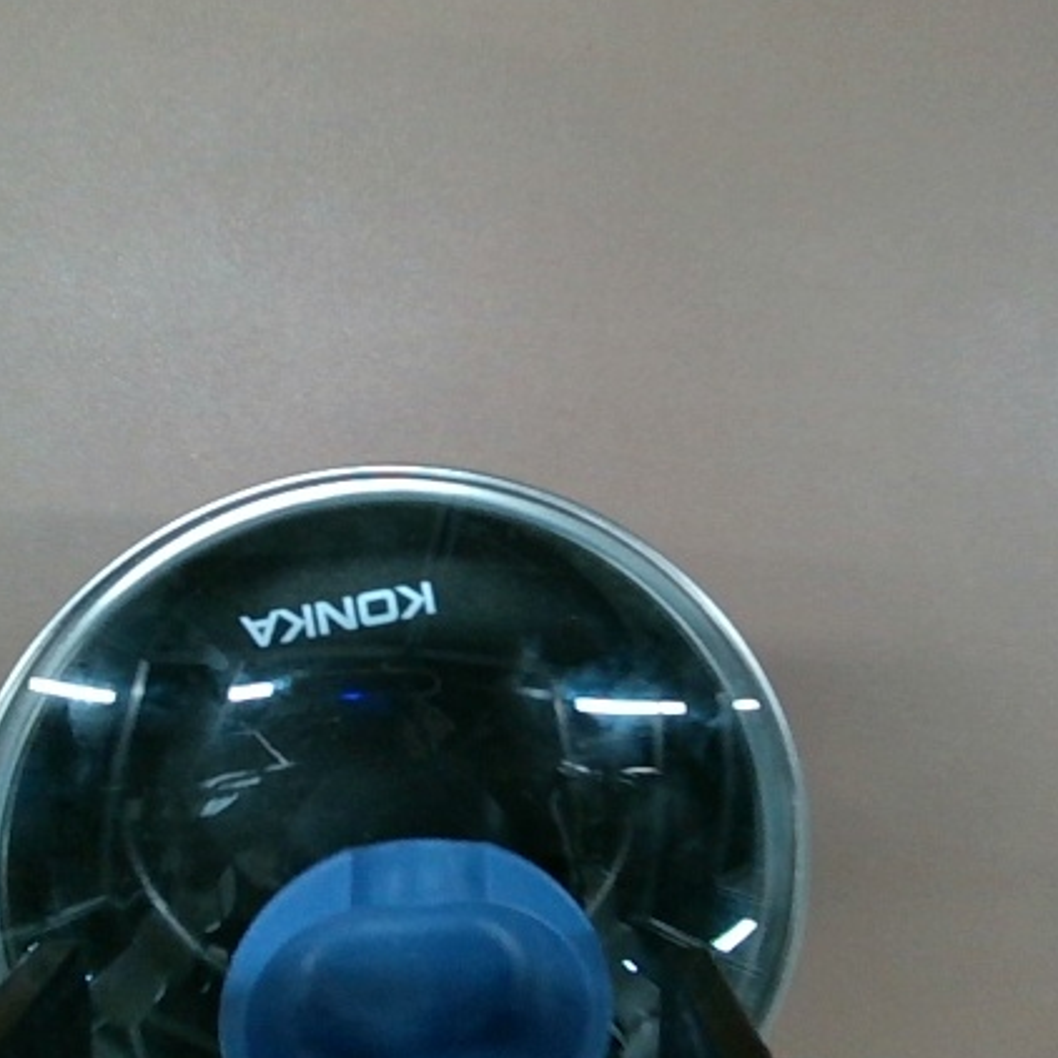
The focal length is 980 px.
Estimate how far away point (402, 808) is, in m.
0.183
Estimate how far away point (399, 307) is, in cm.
26.7
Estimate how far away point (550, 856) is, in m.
0.190
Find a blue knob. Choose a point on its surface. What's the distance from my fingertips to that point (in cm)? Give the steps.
Where the fingertips would meet: pixel (378, 967), depth: about 16.4 cm
Blue knob: pixel (412, 1016), depth: about 15.7 cm
Forward = object depth - fingertip depth = 15.7 - 16.4 = -0.7 cm
Right of the fingertips: about 0.6 cm
Down from the fingertips: about 0.5 cm
Distance = sqrt(forward^2 + right^2 + down^2) = sqrt((-0.7)^2 + 0.6^2 + 0.5^2) = 1.0 cm
